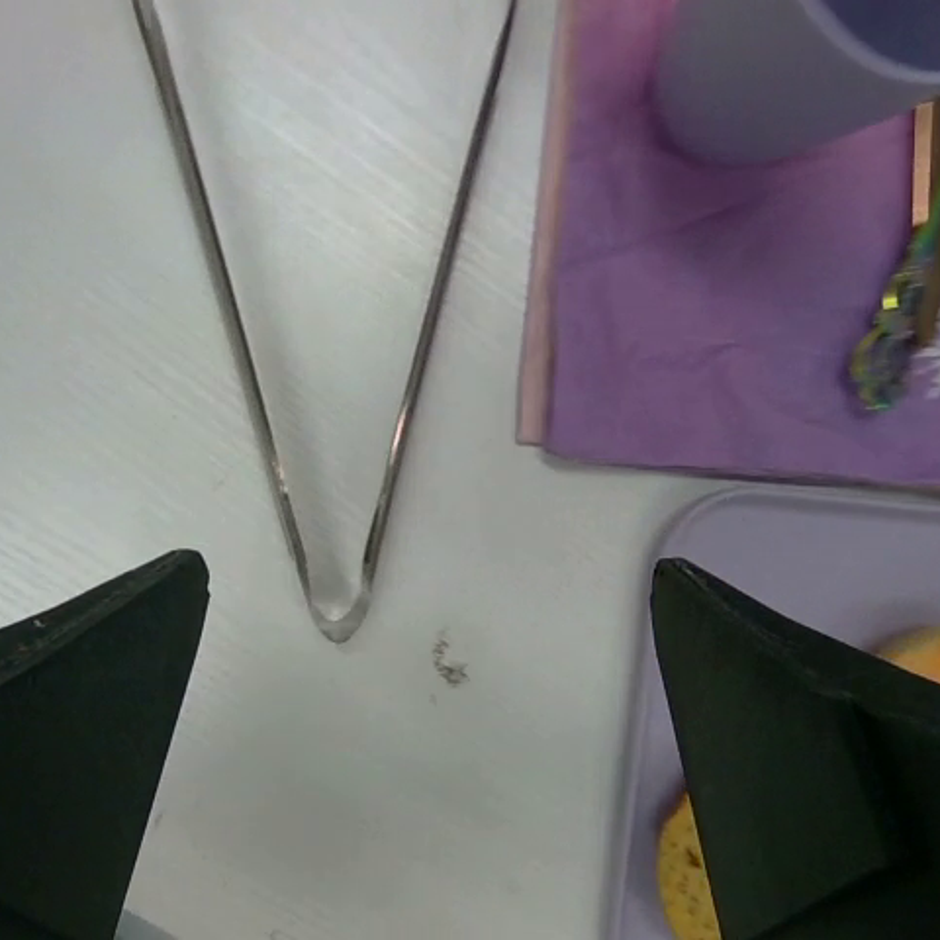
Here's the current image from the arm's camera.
Question: If the robot kept only the left half of the image, would the part of the lilac tray at 927,563 still be visible?
Options: no | yes
Answer: no

Question: If you stood in front of the camera, facing it, which way, right or left, would you turn your head to look straight at the lilac tray at 927,563?
Options: right | left
Answer: left

